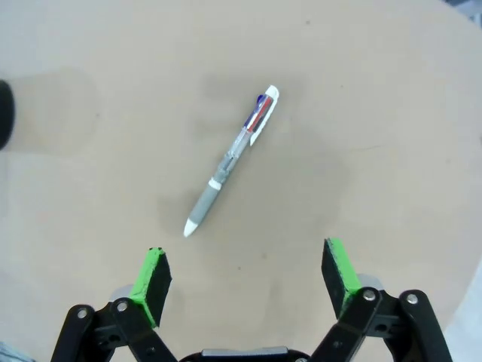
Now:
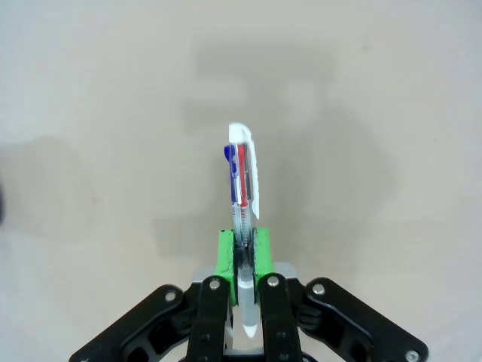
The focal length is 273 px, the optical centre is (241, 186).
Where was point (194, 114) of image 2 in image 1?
[183, 55]
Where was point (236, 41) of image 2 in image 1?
[217, 10]
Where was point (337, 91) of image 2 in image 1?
[284, 47]
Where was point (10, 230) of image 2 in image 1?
[14, 149]
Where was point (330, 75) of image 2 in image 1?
[280, 36]
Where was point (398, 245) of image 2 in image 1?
[336, 173]
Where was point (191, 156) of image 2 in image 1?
[177, 84]
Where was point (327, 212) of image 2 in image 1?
[274, 134]
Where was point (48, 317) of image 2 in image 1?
[28, 240]
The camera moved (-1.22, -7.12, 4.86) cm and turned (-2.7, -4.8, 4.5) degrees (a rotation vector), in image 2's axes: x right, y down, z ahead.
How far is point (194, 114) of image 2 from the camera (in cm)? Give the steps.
Match in image 1: (183, 55)
Lens distortion: too large to triangulate
Depth by eye ≈ 15.0 cm
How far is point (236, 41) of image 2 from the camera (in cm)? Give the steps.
Match in image 1: (217, 10)
Lens distortion: too large to triangulate
Depth by eye ≈ 13.6 cm
